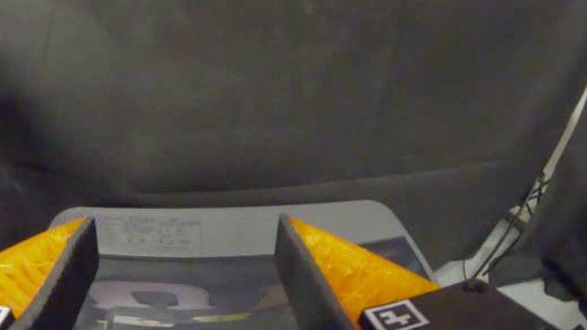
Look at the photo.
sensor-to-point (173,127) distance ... 0.378 m
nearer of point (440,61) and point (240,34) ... point (240,34)
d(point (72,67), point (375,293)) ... 0.345 m
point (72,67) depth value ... 0.301 m
